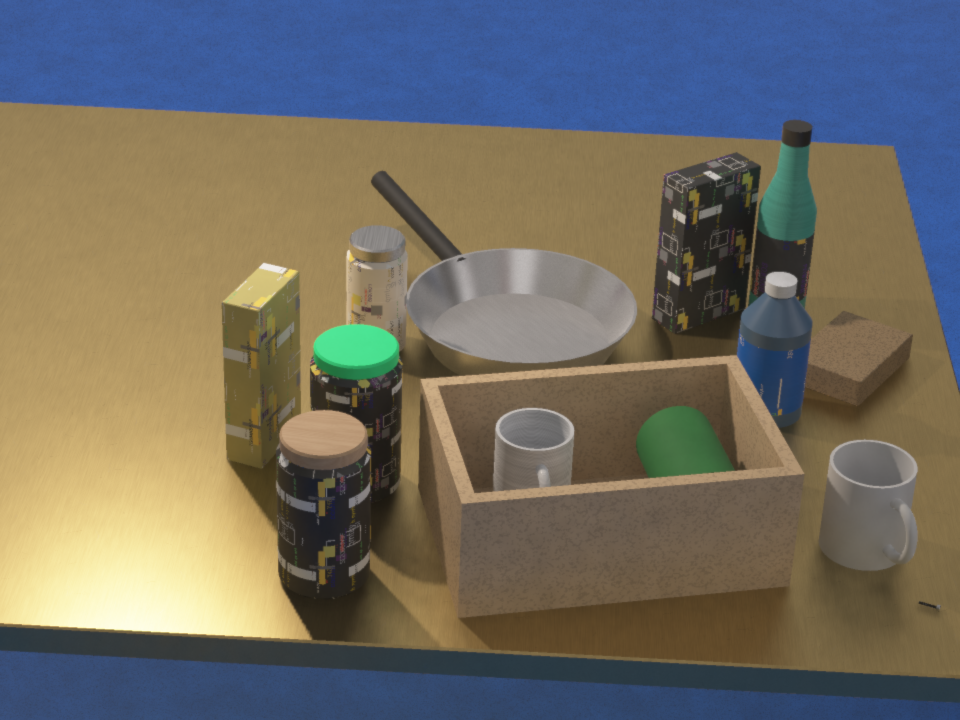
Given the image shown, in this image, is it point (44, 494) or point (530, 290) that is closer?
point (44, 494)

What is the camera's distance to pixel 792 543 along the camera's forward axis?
1931 mm

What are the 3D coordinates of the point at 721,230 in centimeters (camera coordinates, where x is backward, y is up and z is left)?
(-229.9, 13.5, -25.2)

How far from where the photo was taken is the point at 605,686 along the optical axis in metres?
2.81

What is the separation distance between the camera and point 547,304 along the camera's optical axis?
7.763 ft

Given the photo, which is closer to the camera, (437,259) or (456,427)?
(456,427)

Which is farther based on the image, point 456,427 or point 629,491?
point 456,427

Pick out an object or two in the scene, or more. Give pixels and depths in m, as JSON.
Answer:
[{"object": "jar", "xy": [363, 393], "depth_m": 1.971}, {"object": "box", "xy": [261, 362], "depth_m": 2.028}]

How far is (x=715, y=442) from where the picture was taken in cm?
197.3

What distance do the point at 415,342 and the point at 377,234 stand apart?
13.4 cm

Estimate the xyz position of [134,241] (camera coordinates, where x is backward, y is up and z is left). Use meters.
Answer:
(-2.466, 0.133, 0.387)

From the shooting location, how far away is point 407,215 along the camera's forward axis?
2421 millimetres

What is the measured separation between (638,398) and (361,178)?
687 mm

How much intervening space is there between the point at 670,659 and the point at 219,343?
66.0 centimetres

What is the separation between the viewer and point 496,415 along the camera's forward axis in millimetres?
2027

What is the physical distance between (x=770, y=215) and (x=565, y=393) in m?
0.37

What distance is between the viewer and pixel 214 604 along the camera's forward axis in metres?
1.91

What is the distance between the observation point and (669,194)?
2267mm
